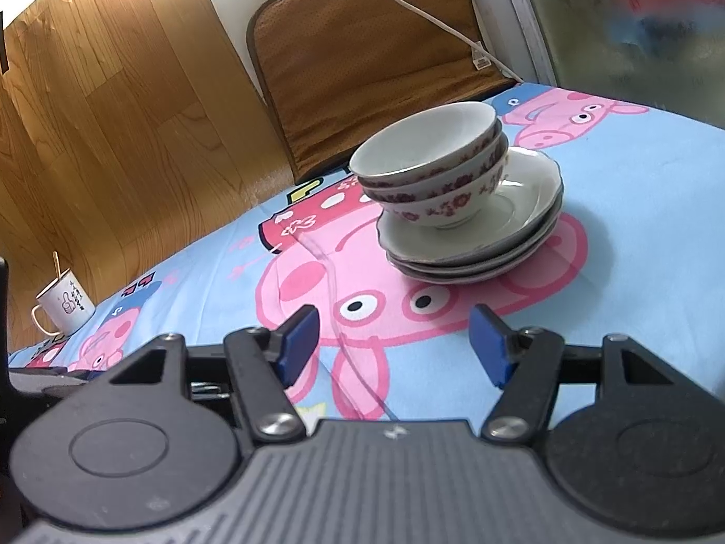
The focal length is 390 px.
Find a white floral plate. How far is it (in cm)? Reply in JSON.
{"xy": [520, 202], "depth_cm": 21.9}
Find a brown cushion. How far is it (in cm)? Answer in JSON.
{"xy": [346, 62], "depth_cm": 57.6}
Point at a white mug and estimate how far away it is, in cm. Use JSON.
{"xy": [64, 300], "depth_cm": 45.8}
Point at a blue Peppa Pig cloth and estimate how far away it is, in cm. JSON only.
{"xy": [685, 241], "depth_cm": 16.9}
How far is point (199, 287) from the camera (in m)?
0.38
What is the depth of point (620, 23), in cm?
41.8
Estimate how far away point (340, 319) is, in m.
0.24
